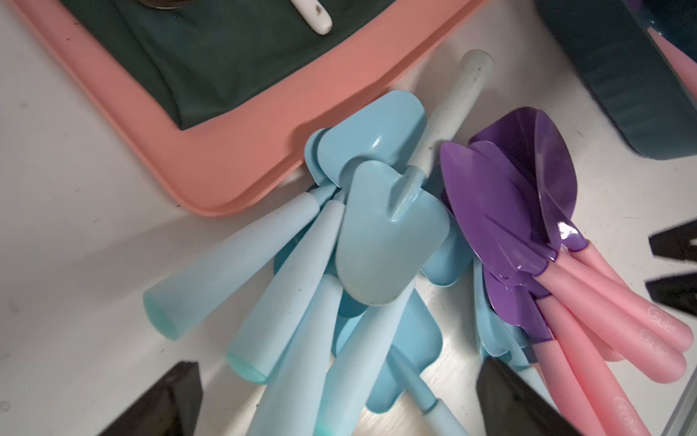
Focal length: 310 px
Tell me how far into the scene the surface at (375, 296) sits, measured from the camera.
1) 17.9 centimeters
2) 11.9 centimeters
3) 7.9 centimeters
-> 1) 17.9 centimeters
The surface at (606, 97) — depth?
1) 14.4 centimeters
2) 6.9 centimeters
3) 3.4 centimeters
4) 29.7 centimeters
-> 4) 29.7 centimeters
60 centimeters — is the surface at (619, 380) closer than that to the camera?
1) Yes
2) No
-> 1) Yes
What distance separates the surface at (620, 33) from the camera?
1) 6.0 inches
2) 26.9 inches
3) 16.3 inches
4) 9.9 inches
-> 4) 9.9 inches
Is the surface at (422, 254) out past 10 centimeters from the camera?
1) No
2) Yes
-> 2) Yes
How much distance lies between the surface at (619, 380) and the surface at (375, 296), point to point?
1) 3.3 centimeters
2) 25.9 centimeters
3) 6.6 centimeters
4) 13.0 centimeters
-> 2) 25.9 centimeters
